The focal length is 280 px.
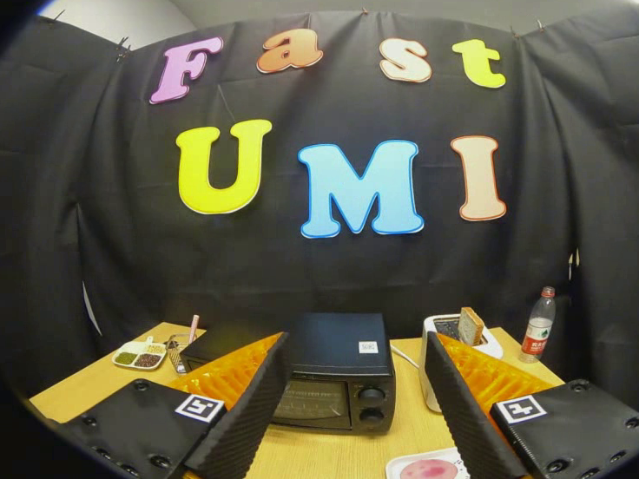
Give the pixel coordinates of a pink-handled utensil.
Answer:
(192, 330)

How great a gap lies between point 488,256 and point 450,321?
0.359 m

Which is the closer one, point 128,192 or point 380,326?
point 380,326

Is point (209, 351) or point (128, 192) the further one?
point (128, 192)

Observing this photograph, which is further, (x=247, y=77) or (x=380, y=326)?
(x=247, y=77)

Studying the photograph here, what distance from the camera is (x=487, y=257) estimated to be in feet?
2.420

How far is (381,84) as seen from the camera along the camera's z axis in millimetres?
709

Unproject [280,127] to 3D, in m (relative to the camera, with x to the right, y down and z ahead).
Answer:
(-0.122, -0.363, 0.738)

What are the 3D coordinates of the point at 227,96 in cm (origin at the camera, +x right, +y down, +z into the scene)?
(-31.2, -49.6, 73.2)

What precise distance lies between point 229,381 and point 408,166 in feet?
2.481

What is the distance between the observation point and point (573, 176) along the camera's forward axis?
1.882ft

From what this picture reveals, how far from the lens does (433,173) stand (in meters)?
0.728

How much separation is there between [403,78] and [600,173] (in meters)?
0.713

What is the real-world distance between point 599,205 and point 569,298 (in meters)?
0.377

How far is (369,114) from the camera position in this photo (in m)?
0.720

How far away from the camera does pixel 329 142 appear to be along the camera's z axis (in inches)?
28.97

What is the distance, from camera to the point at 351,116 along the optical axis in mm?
724

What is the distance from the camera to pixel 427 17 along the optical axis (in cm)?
65.9
